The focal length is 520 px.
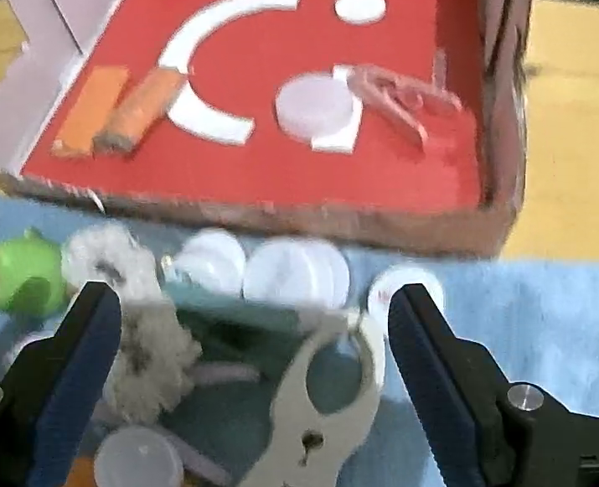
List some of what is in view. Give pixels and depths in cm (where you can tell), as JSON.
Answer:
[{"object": "clear round lid", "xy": [138, 468]}, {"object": "white plastic clamp", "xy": [306, 448], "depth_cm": 17.9}]

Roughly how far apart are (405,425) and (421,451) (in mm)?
13

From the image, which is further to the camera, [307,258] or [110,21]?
[110,21]

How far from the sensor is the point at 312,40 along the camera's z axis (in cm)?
29.3

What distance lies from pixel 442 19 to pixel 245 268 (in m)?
0.195

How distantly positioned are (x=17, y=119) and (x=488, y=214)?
26.5cm

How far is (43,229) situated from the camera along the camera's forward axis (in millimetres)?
253

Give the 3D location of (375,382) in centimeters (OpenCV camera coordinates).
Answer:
(2.9, 5.2, 18.8)

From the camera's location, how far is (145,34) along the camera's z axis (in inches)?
12.35

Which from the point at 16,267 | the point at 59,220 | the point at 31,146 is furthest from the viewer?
the point at 31,146

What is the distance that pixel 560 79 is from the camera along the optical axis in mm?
266

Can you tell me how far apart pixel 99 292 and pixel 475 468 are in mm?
83

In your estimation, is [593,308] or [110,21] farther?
[110,21]

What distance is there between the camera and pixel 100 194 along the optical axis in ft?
0.684

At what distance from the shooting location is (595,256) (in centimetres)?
21.8

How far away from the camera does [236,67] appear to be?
289mm

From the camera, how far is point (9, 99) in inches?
10.36

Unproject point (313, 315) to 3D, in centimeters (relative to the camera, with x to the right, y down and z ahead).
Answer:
(0.6, 2.7, 19.6)
